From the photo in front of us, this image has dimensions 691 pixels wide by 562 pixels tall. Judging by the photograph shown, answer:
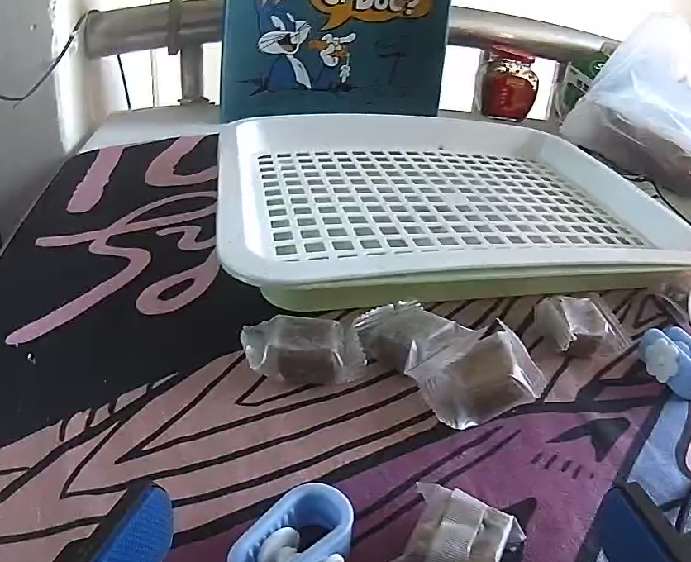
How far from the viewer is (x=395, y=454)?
179 millimetres

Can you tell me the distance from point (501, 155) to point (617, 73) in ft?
0.81

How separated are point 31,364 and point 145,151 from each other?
273 mm

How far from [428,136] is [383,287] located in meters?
0.26

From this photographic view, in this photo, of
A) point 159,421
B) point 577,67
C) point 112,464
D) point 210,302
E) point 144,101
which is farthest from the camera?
point 144,101

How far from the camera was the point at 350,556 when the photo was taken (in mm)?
142

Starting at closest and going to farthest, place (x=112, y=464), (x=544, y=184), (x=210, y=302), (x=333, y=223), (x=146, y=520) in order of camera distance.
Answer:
(x=146, y=520), (x=112, y=464), (x=210, y=302), (x=333, y=223), (x=544, y=184)

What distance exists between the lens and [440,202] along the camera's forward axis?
1.137 ft

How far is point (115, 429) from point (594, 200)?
1.277ft

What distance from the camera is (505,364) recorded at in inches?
7.35

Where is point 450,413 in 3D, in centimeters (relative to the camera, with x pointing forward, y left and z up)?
(18.6, -4.0, -5.0)

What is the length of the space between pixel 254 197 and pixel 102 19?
1.344ft

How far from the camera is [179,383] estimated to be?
202mm

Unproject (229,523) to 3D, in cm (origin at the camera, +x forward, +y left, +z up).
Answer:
(14.9, 3.9, -7.8)

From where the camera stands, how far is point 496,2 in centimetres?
159.7

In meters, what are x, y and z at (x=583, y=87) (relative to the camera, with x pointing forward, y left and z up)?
(0.615, -0.321, 0.278)

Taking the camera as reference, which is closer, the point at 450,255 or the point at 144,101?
the point at 450,255

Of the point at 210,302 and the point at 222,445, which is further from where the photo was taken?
the point at 210,302

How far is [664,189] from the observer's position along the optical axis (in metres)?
0.48

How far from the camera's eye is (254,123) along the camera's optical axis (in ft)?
1.34

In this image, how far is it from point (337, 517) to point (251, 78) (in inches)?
19.72

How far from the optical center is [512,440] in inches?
7.29

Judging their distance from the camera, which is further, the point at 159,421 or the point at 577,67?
the point at 577,67
